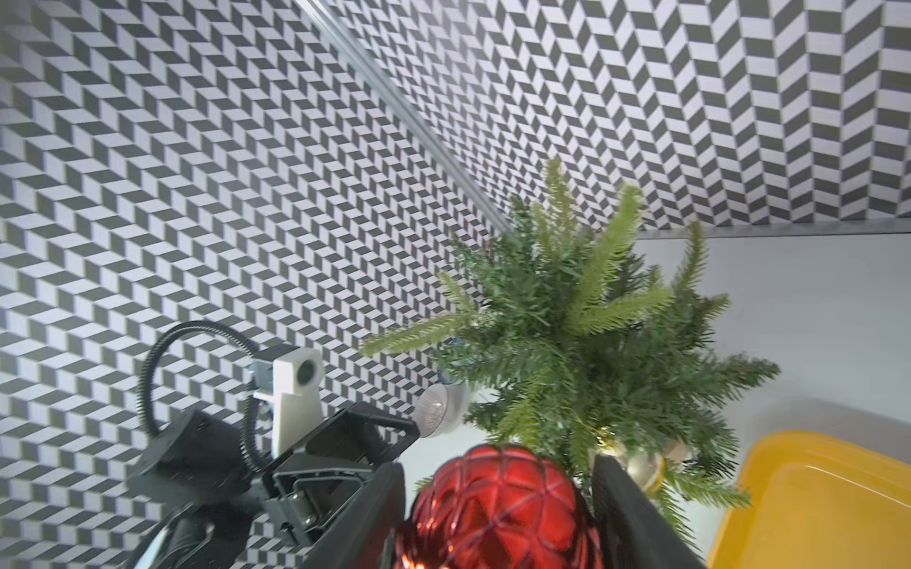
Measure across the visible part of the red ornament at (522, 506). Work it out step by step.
Actual span ≈ 4.3 cm
Endpoints: (413, 506), (585, 506)
Span in pixels = 585 - 413 = 172 px
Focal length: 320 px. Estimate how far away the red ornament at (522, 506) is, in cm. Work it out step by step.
Distance from the camera = focal length * actual span / span in pixels = 320 * 4.3 / 172 = 8.0 cm
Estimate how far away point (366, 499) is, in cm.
7.6
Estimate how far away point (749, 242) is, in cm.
47.3
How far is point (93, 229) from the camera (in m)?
0.492
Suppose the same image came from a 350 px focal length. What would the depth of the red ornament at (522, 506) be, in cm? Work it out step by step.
Distance from the camera = focal length * actual span / span in pixels = 350 * 4.3 / 172 = 8.8 cm
